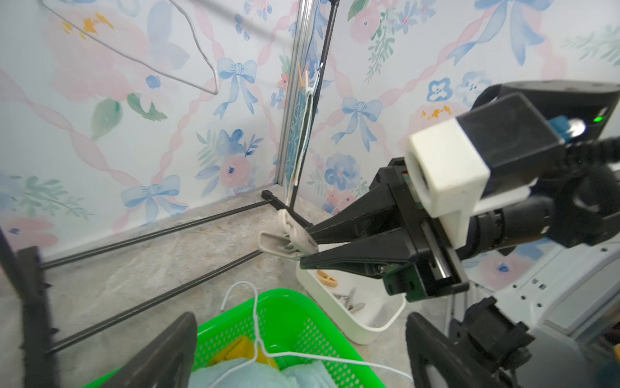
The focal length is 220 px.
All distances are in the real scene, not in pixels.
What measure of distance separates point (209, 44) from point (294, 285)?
61.5 centimetres

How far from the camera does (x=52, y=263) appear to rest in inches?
16.45

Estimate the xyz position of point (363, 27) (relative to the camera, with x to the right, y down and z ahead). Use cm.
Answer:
(18.0, -49.4, 67.4)

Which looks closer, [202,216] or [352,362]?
[352,362]

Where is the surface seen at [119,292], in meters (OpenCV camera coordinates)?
(-0.353, 0.169, 0.411)

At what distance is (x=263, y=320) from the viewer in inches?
14.12

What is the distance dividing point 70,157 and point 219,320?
0.443 meters

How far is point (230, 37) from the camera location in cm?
60.2

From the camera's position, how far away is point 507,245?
177 millimetres

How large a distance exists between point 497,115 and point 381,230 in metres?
0.105

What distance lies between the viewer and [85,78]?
41.3cm

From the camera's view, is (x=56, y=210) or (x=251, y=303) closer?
(x=251, y=303)

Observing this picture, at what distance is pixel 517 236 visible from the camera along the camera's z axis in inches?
6.72

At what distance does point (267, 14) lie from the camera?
66.6cm

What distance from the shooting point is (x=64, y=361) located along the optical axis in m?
0.310

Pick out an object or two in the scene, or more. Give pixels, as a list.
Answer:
- tan clothespin [327,278]
- white bin [330,310]

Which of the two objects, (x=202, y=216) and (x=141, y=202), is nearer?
(x=141, y=202)

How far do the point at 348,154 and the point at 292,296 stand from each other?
0.563 m
